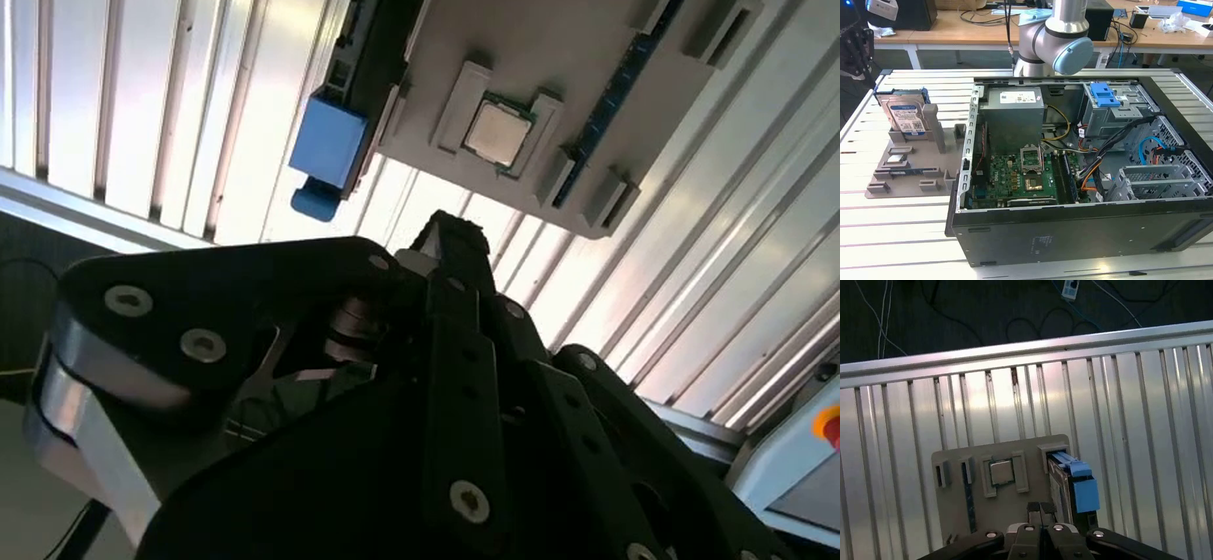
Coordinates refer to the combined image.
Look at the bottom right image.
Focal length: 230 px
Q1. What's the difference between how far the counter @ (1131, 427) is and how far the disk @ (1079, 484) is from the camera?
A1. Depth-wise, the counter @ (1131, 427) exceeds the disk @ (1079, 484) by 0.166m.

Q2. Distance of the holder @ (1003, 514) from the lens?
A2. The holder @ (1003, 514) is at a depth of 0.343m.

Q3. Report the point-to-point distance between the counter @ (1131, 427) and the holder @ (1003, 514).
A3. The counter @ (1131, 427) and the holder @ (1003, 514) are 0.239m apart.

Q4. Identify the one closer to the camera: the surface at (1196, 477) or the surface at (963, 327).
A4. Looking at the surface at (1196, 477) and the surface at (963, 327), what sits nearer the lens is the surface at (1196, 477).

